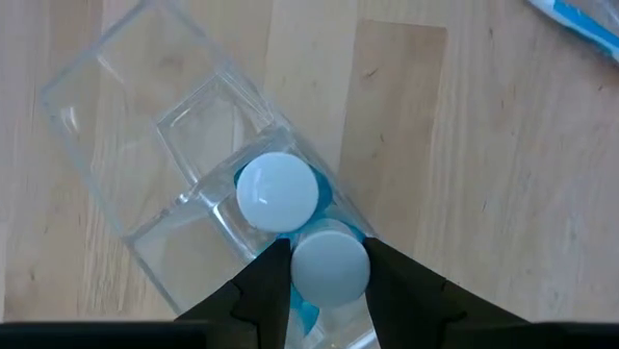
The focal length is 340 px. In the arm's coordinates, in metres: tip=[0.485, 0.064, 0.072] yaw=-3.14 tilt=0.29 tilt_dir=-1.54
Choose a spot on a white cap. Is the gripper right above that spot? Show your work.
White cap: pixel (277, 185)
Spot straight below the gripper: (324, 249)
Offset right in the image ≈ -0.014 m
Offset up in the image ≈ 0.021 m
Image right, in the arm's axes = (cos(yaw), sin(yaw)) = (cos(-3.14), sin(-3.14)) = (-1.000, -0.002)
Image up, in the arm's axes = (-sin(yaw), cos(yaw)) = (0.002, -1.000)
Move = offset right * image right + offset up * image up = -0.014 * (-1.000, -0.002) + 0.021 * (0.002, -1.000) = (0.014, -0.021) m
Goal = tip + move = (0.485, 0.064) + (0.014, -0.021) = (0.499, 0.043) m
Distance to move = sqrt(0.014^2 + (-0.021)^2) = 0.025 m
Lined up (within 0.02 m)? 0.025 >= 0.02, so no
